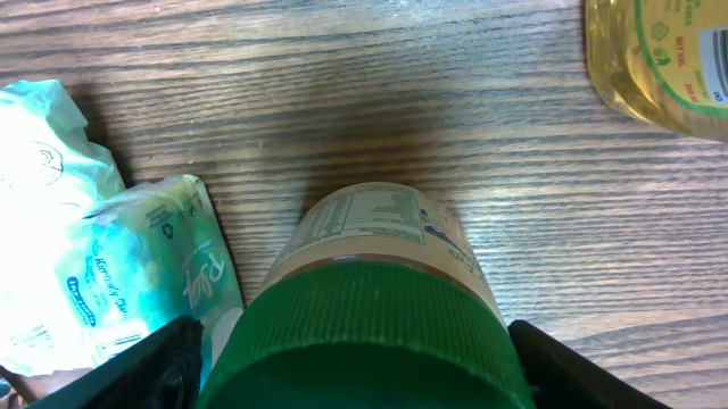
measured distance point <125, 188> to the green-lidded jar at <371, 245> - 11.3 cm.
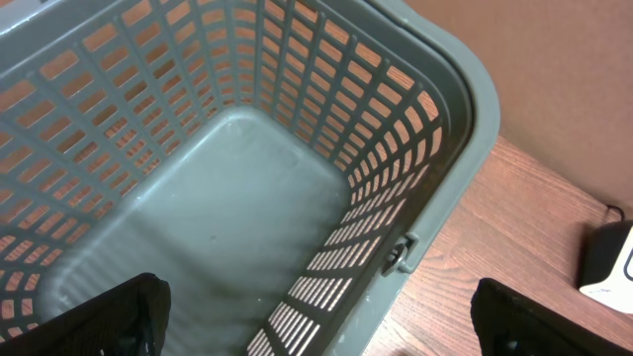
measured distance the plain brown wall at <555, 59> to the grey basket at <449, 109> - 32.3 cm.
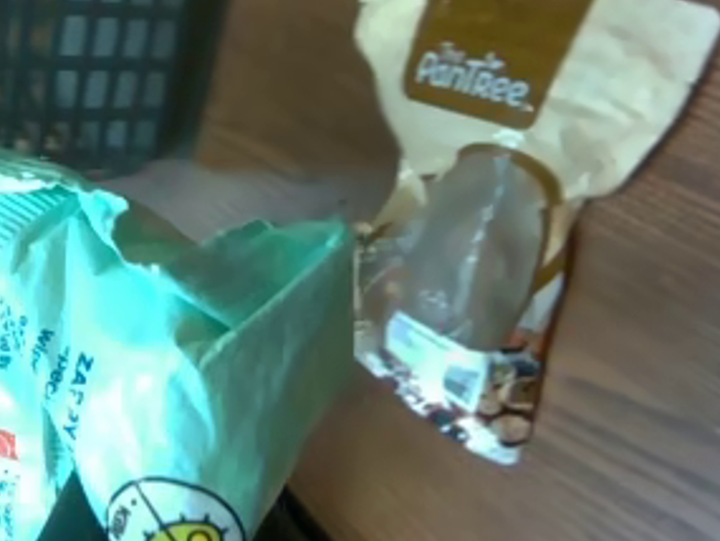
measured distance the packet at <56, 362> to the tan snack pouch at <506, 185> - 27.8 cm.
